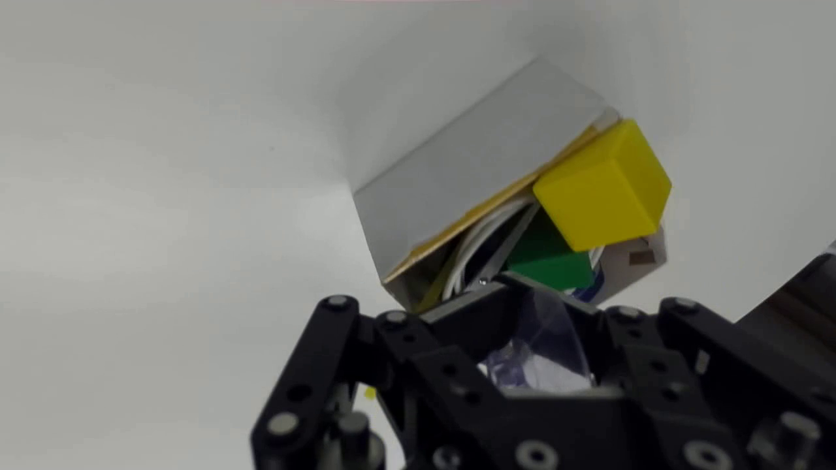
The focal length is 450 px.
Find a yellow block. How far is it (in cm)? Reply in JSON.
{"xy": [602, 193], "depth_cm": 23.3}
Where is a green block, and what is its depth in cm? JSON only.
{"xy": [544, 260], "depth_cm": 29.5}
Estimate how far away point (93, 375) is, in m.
0.402
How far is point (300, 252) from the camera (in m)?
0.378
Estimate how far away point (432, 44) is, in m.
0.298
